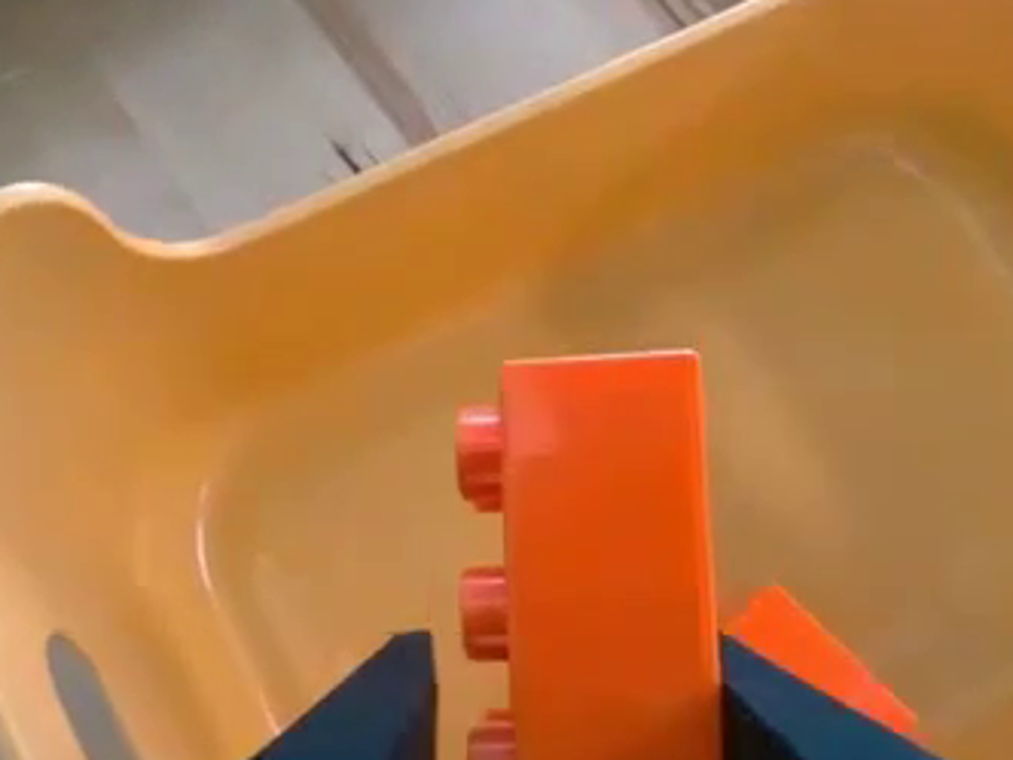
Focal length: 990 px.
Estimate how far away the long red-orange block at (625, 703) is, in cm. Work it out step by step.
Physical size ≈ 1.9 cm
Opposite edges: (511, 708), (718, 699)
Size in the image = sqrt((718 - 511)^2 + (708 - 699)^2) = 207 px
Depth = focal length * physical size / size in the image = 990 * 1.9 / 207 = 9.1 cm
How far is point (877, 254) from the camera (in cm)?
20.7
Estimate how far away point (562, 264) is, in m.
0.20
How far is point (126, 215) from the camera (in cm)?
20.3
